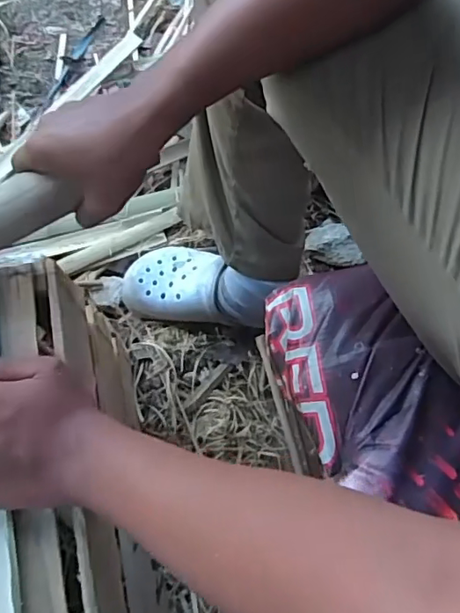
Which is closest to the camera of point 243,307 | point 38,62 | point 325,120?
point 325,120

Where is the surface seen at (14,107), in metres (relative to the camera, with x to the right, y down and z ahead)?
(-0.371, -0.347, 0.906)

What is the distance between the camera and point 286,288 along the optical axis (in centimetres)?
58.3

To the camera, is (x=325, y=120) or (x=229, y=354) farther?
(x=229, y=354)

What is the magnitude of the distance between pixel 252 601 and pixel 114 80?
811mm

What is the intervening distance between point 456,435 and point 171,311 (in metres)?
0.419

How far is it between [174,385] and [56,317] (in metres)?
0.316

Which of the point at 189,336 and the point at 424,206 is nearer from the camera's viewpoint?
the point at 424,206

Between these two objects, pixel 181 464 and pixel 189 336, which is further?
pixel 189 336

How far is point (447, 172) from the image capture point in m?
0.397

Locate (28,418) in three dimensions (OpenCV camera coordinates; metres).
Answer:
(-0.137, 0.075, 0.376)

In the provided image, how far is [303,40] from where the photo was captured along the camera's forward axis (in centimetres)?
36.1

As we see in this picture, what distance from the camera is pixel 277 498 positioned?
294mm

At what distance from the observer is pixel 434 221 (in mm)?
405

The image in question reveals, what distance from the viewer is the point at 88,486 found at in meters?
0.361

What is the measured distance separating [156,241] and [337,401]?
0.429 metres

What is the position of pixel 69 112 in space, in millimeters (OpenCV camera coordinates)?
(-122, -151, 400)

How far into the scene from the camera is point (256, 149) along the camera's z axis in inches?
20.28

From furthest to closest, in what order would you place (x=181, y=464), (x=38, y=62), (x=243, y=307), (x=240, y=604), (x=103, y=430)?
(x=38, y=62) → (x=243, y=307) → (x=103, y=430) → (x=181, y=464) → (x=240, y=604)

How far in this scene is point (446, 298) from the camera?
0.420 m

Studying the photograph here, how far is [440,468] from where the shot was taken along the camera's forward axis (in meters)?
0.475

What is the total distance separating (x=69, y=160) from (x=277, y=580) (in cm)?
31.2

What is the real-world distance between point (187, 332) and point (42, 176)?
0.393m
